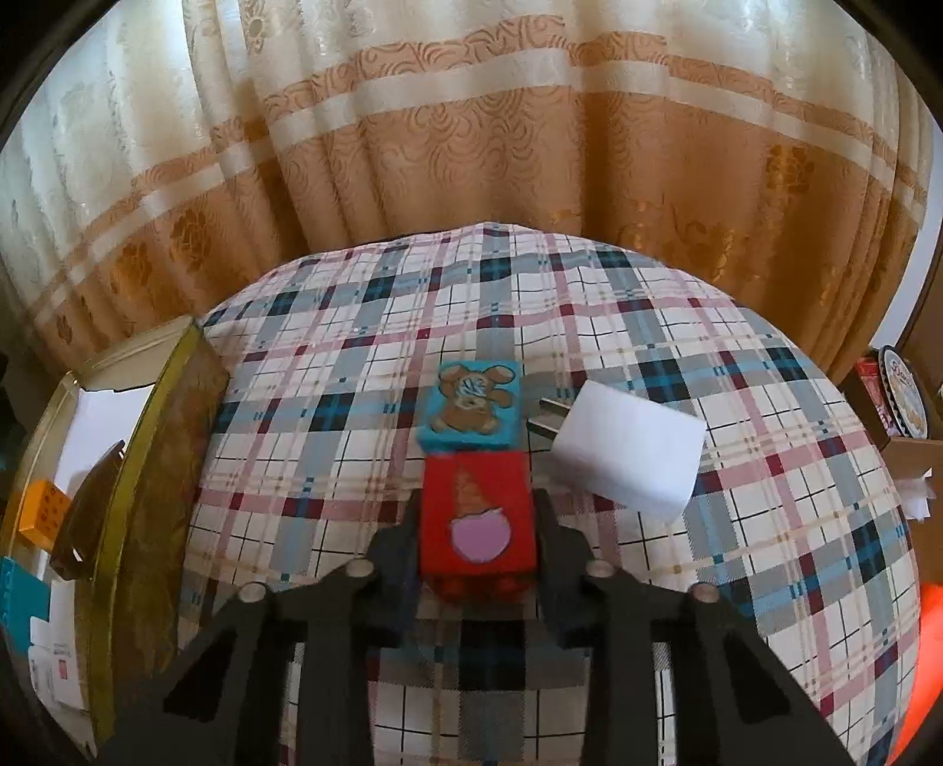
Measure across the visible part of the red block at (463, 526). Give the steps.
Real size ~ 3.1 cm
Endpoints: (419, 526), (534, 526)
Size in pixels = 534 - 419 = 115 px
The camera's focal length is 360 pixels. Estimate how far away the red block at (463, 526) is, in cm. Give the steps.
Depth = focal length * real size / size in pixels = 360 * 3.1 / 115 = 9.7 cm
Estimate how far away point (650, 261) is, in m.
0.21
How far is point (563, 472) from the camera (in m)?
0.13
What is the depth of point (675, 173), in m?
0.31
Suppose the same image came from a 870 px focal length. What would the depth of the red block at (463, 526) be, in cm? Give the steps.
Depth = focal length * real size / size in pixels = 870 * 3.1 / 115 = 23.5 cm
